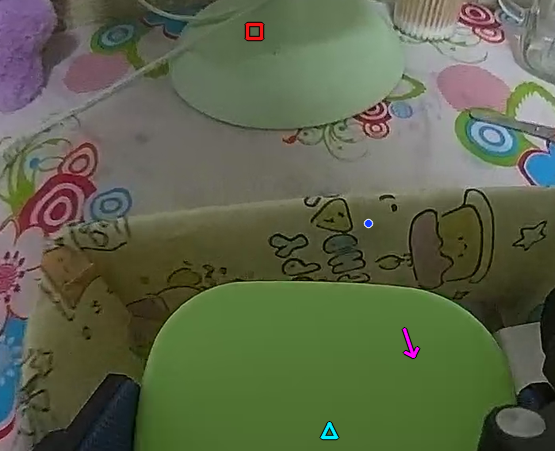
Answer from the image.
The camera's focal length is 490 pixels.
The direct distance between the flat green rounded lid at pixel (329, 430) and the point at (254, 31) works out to 28.6 cm.
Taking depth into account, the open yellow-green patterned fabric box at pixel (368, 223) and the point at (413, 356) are 5.2 cm apart.
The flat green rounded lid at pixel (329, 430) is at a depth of 9.9 cm.
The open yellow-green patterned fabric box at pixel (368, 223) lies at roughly 14.8 cm from the camera.
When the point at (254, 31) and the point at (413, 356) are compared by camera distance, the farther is the point at (254, 31).
